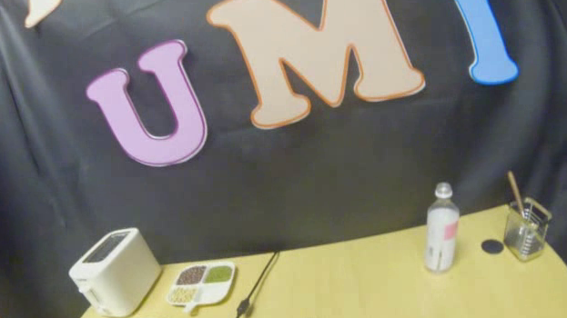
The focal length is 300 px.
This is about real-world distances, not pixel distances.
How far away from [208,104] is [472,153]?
61.0cm

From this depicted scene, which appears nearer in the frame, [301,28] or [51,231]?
[301,28]

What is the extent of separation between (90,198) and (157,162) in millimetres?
261

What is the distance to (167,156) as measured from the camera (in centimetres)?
62.8

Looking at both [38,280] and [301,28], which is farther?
[38,280]

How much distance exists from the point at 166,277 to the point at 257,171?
0.38 metres

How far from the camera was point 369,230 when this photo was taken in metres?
0.66

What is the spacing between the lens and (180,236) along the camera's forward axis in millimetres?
691

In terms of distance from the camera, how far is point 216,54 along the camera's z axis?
0.55 m

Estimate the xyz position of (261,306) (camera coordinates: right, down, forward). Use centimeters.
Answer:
(-3.1, 29.9, 46.0)

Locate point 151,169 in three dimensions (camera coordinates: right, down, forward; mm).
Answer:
(-309, 21, 638)

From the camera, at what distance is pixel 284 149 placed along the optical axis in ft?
2.01

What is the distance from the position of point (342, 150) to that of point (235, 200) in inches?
10.70

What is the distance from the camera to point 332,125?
1.942 feet

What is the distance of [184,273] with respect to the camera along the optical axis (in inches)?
23.95

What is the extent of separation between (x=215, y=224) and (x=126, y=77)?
1.481ft

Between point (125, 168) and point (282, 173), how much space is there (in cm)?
38.2

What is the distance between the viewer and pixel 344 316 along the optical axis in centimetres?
39.8

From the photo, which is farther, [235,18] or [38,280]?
[38,280]

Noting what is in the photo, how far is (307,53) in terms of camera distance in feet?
1.77

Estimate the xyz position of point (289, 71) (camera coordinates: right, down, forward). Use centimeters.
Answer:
(1.8, -19.7, 55.5)
